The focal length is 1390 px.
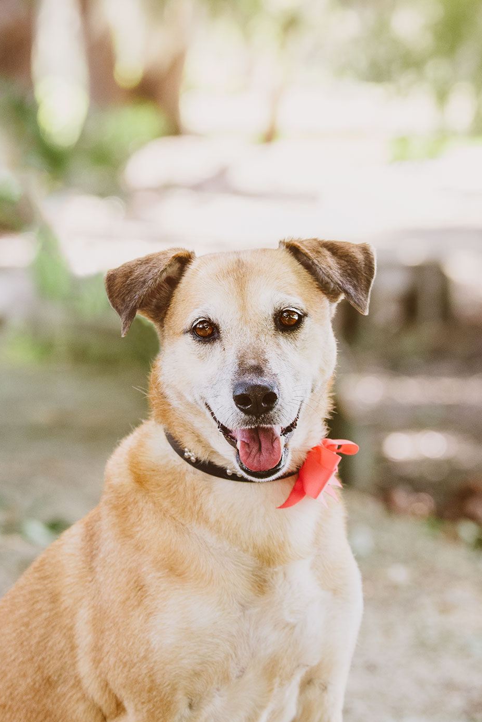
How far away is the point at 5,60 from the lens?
2288cm

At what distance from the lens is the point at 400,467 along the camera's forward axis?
34.3 ft

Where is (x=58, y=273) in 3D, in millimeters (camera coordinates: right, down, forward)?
(-1726, -825, 13077)

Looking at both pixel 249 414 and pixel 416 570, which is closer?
pixel 249 414

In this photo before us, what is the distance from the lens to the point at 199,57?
48.5 meters

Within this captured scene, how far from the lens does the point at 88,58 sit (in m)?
27.1

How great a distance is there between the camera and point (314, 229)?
21824 mm

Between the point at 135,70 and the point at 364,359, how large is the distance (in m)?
16.6

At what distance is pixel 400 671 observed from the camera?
5.66 m

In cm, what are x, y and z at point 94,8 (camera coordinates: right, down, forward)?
(-281, -675, 2653)

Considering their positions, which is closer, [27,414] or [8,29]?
[27,414]

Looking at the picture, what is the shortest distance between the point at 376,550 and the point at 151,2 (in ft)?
33.5

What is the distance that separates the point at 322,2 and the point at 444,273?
3832 millimetres

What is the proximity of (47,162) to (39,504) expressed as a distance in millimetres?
7080

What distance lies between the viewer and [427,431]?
468 inches

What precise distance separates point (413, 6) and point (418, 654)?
8.04 meters

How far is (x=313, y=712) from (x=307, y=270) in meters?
0.95

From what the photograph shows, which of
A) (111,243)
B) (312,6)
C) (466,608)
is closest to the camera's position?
(466,608)

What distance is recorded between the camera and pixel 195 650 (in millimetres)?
2767

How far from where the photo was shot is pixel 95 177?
1536 cm

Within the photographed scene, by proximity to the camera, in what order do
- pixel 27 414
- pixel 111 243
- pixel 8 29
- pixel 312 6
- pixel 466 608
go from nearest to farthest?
pixel 466 608 < pixel 27 414 < pixel 312 6 < pixel 111 243 < pixel 8 29

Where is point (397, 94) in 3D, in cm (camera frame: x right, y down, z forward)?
(126, -217, 1144)

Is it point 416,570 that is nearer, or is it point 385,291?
point 416,570
